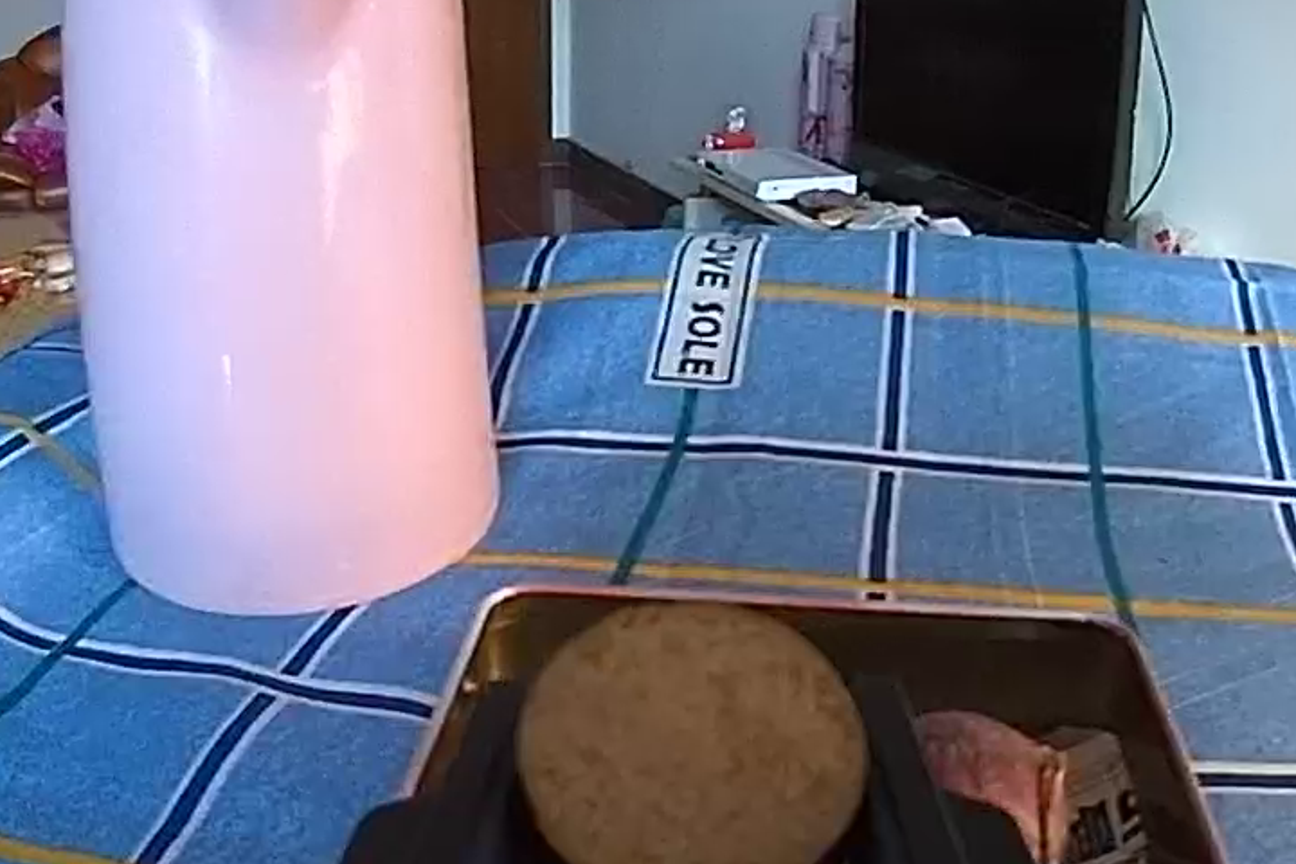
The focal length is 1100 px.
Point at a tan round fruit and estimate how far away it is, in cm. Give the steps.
Position in the image: (693, 756)
Opposite edges: (517, 763), (866, 750)
Apparent size = √((866 − 517)² + (763 − 750)²) = 349 px
Actual size ≈ 3.3 cm
Distance from the camera = focal length × actual size / apparent size = 1100 × 3.3 / 349 = 10.4 cm
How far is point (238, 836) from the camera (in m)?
0.224
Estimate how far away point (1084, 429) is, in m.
0.404
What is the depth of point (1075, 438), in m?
0.402
